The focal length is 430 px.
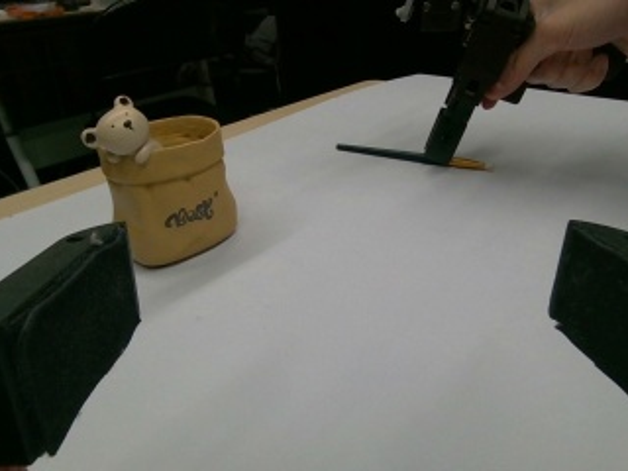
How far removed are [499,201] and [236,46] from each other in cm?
107.0

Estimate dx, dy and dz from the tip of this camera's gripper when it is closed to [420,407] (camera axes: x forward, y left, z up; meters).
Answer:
(0.071, -0.036, -0.072)

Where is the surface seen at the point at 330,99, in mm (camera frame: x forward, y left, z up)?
(593, -24, 190)

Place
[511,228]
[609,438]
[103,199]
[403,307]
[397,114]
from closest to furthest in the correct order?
[609,438] → [403,307] → [511,228] → [103,199] → [397,114]

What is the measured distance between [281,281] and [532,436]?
0.496 ft

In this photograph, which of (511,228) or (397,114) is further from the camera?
(397,114)

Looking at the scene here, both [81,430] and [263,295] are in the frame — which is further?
[263,295]

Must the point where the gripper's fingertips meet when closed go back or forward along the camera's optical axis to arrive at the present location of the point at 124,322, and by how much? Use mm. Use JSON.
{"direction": "back", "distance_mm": 27}

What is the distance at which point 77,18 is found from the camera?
0.948 meters

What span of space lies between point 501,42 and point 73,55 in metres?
1.692

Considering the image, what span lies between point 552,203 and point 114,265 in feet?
1.074

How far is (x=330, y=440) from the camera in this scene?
0.567ft

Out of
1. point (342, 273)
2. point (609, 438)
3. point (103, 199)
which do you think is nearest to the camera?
point (609, 438)

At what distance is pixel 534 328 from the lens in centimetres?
21.7

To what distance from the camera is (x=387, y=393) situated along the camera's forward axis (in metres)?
0.190

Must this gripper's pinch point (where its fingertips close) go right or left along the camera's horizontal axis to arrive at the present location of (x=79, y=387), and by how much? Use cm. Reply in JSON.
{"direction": "left", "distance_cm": 4.9}

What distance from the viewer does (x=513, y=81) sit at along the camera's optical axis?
316 mm

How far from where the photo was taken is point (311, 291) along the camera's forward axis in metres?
0.252

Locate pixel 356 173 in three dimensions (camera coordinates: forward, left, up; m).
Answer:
(0.385, -0.038, 0.056)

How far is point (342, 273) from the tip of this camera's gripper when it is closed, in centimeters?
15.5

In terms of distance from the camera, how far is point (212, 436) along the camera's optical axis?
0.177 m

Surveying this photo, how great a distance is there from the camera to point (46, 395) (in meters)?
0.062

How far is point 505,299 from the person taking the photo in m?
0.237

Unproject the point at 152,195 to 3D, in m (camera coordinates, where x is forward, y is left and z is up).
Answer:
(0.254, 0.096, 0.024)

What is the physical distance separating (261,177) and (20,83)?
149.3 cm

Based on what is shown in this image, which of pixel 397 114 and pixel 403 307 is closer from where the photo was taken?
pixel 403 307

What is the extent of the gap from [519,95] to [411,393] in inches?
10.46
